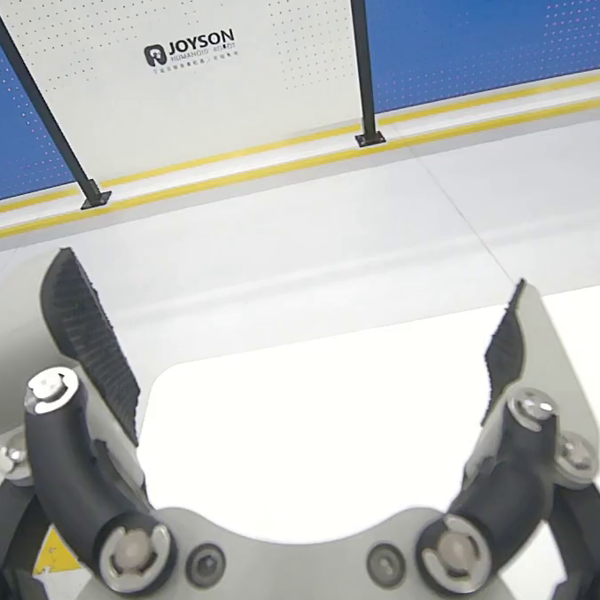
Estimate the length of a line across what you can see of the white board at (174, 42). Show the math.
True size: about 137.7 cm
Endpoints: (34, 77), (349, 0)
Size in pixels = sqrt((349 - 34)^2 + (77 - 0)^2) = 324 px
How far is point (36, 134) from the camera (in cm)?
190.3
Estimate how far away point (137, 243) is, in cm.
180.2
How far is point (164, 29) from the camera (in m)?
1.727
